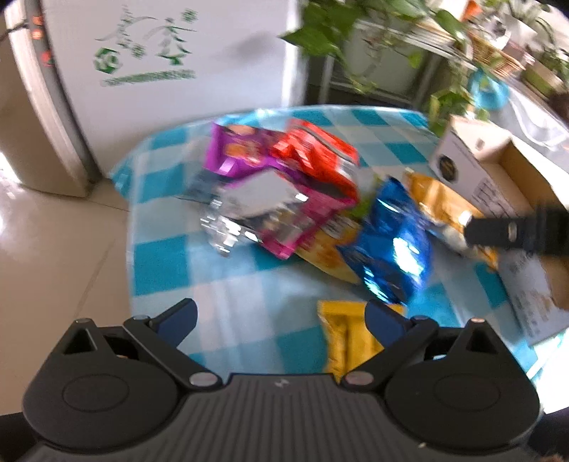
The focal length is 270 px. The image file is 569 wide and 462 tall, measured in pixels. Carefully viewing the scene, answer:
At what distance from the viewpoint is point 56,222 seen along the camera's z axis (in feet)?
1.889

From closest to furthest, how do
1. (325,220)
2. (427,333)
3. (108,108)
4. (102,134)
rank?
(427,333) → (325,220) → (108,108) → (102,134)

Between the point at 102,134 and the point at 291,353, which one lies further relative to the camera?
the point at 102,134

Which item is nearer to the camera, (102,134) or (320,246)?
(320,246)

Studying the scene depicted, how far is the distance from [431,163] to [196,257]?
323 mm

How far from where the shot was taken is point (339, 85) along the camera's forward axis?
578 mm

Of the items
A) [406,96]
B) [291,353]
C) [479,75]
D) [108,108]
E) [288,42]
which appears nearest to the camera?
[291,353]

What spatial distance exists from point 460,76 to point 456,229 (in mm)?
291

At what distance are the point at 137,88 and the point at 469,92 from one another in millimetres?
637

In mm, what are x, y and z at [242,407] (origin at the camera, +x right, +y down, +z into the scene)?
(-9, 37, 49)

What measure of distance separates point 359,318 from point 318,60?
0.607 m

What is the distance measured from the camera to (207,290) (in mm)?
208

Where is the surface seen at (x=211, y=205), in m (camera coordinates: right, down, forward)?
(-0.064, -0.030, 0.238)

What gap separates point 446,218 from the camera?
194mm

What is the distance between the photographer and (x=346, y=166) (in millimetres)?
254

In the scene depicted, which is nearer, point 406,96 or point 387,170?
point 387,170

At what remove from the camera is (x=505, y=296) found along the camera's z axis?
216 millimetres

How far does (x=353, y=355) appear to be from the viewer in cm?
16.6

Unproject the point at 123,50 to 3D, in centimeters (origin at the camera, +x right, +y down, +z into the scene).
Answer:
(-27.8, -33.0, 31.3)

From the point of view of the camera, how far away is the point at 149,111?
0.429 meters

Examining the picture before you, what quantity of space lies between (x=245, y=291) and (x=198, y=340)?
0.055 meters

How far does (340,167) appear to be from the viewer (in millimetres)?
248

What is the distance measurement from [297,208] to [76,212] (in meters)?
0.723
